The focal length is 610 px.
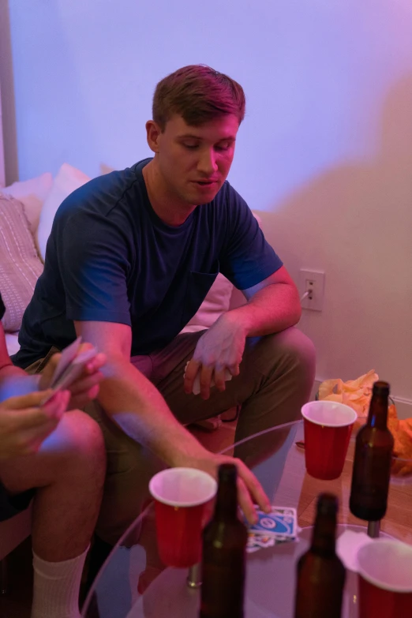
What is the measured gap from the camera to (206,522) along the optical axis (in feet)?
2.40

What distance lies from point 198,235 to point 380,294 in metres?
0.89

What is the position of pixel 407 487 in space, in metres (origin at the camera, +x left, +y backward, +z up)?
(-0.39, -1.17, -0.34)

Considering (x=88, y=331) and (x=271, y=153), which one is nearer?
(x=88, y=331)

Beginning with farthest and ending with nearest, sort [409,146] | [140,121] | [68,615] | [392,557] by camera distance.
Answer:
[140,121] → [409,146] → [68,615] → [392,557]

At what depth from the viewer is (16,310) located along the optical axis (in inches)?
80.0

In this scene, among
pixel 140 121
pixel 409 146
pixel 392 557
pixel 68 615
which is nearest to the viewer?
pixel 392 557

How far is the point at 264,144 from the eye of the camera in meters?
2.31

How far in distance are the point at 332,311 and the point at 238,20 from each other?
114cm

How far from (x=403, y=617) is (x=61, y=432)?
740 mm

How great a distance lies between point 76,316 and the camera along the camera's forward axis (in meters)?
1.33

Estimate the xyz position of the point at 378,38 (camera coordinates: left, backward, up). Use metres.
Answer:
(-0.58, -2.02, 0.90)

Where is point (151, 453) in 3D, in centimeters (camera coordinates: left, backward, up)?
(10, -116, -28)

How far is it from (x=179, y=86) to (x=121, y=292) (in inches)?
19.7

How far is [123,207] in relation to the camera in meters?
1.45

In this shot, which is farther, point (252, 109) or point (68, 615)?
point (252, 109)

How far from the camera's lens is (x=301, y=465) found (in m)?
1.16

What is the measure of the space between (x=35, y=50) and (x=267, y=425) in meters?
2.13

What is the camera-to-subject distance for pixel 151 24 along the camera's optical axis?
2430mm

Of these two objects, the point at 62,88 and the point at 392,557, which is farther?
the point at 62,88

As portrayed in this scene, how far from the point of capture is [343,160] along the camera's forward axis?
217cm

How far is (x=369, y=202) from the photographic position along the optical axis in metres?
2.16

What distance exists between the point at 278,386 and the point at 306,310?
0.83 m
